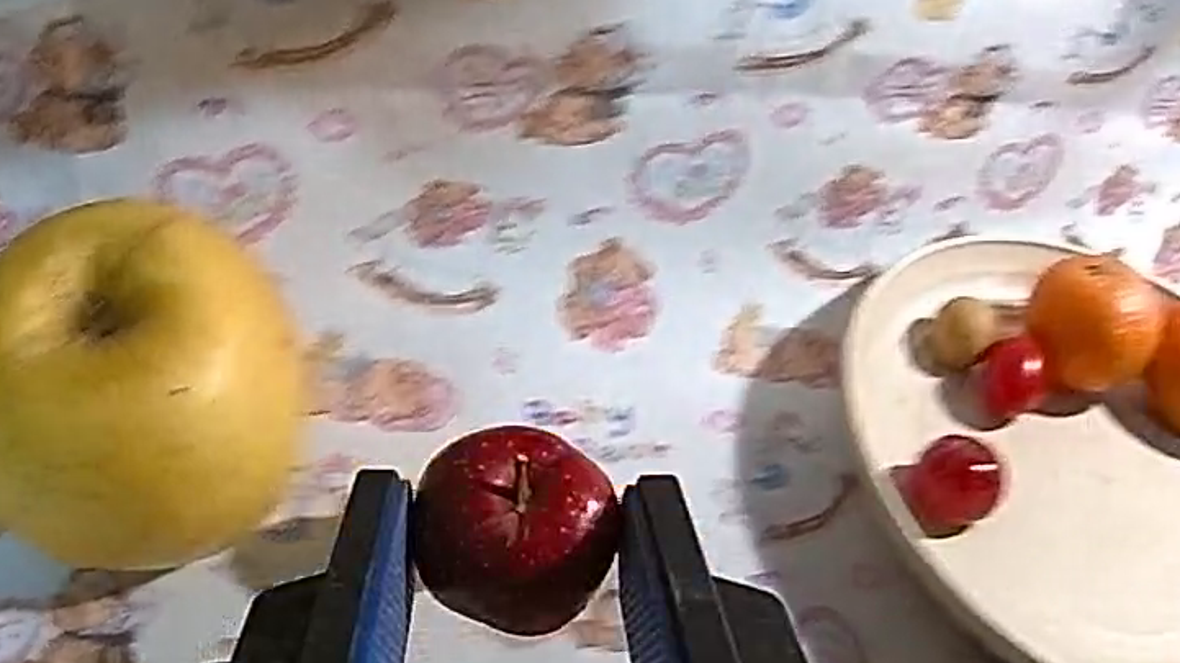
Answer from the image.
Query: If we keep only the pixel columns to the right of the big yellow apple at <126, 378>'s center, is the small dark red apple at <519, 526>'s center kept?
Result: Yes.
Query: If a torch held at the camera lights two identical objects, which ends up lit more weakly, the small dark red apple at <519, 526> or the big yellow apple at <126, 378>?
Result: The big yellow apple.
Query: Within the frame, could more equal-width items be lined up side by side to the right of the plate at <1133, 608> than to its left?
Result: No.
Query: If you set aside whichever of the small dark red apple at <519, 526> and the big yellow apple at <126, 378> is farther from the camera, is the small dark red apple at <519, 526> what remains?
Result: Yes.
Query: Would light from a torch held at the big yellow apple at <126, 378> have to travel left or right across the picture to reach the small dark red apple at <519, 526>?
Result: Right.
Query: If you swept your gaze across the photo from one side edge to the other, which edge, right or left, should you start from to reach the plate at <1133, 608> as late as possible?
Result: Left.
